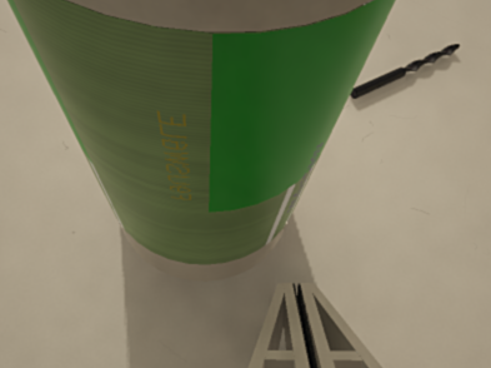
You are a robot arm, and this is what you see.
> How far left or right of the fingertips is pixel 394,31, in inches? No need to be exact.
Estimate: 2 in to the right.
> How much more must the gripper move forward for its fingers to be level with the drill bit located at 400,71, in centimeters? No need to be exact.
The drill bit located at 400,71: 7 cm.
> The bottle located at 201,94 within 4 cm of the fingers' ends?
no
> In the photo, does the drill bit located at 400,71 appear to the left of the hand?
no
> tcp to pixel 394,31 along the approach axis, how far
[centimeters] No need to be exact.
I'd say 9 cm.
